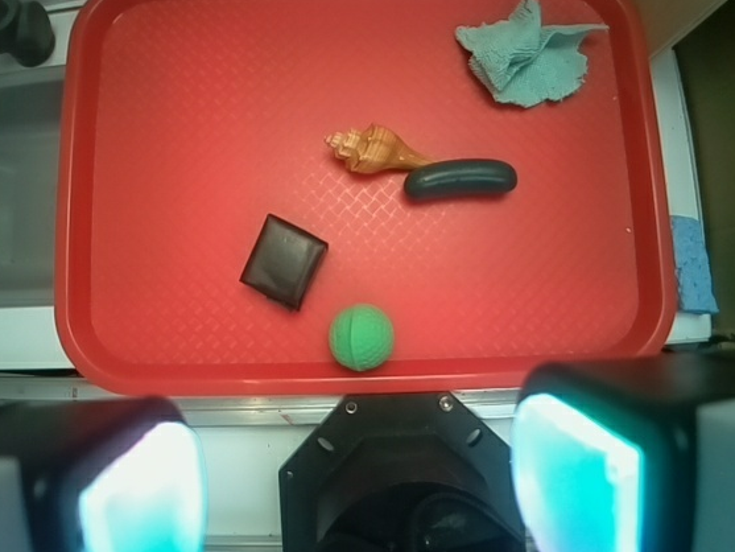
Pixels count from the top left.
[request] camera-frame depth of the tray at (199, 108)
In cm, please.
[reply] 30.1 cm
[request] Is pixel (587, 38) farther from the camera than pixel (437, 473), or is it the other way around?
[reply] Pixel (587, 38)
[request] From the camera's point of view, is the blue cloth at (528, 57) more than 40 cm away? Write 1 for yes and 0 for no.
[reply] 0
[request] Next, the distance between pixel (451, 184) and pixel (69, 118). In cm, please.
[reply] 26.8 cm
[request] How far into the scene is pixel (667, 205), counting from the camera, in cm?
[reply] 28.8 cm
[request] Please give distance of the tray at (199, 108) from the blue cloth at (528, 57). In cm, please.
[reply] 23.0 cm
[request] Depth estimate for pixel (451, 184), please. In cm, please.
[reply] 28.5 cm
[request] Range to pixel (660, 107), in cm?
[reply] 31.1 cm
